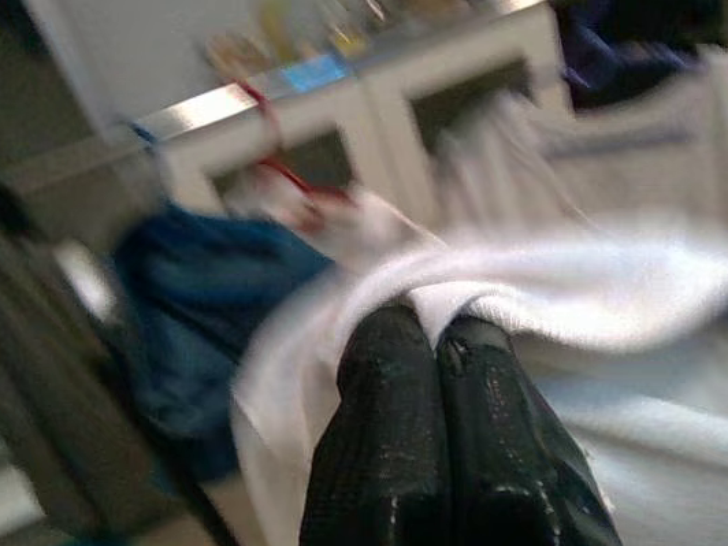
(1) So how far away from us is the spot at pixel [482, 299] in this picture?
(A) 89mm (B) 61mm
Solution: A
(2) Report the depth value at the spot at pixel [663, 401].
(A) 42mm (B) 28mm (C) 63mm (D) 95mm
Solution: D
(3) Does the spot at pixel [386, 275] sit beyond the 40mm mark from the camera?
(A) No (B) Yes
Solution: B
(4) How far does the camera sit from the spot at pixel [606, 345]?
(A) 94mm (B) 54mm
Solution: A
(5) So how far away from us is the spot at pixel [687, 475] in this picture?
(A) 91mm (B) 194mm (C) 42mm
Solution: A
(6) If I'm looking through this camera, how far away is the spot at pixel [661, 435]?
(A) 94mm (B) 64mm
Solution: A
